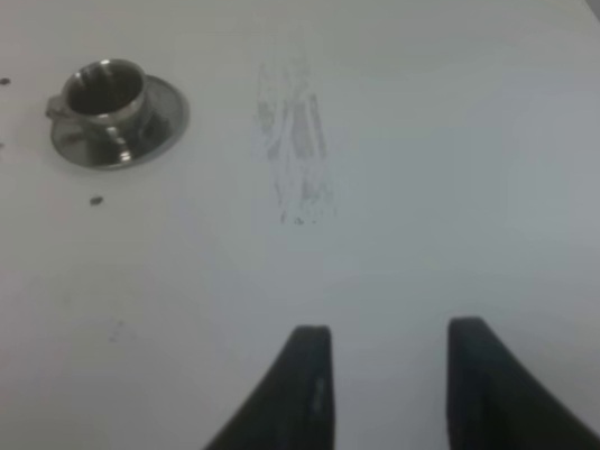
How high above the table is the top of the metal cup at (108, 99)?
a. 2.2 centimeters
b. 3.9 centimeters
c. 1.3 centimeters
b.

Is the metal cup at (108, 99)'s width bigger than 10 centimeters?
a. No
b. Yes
a.

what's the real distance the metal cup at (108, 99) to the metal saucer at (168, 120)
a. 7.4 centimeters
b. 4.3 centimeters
b.

